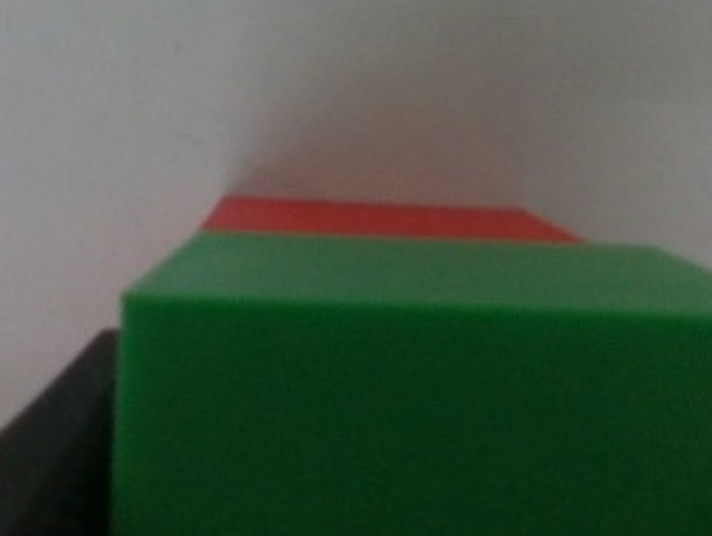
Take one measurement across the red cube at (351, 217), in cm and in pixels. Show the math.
True size ~ 5.4 cm
Edge pixels: (211, 213), (553, 224)
Size in the image = sqrt((553 - 211)**2 + (224 - 213)**2) = 342 px
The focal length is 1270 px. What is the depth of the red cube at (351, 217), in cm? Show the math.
Depth = focal length * true size / size in the image = 1270 * 5.4 / 342 = 20.1 cm
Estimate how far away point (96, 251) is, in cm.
20.0
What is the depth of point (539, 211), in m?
0.204
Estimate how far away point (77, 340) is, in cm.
20.0
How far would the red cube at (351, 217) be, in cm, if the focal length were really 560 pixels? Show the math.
Depth = focal length * true size / size in the image = 560 * 5.4 / 342 = 8.8 cm
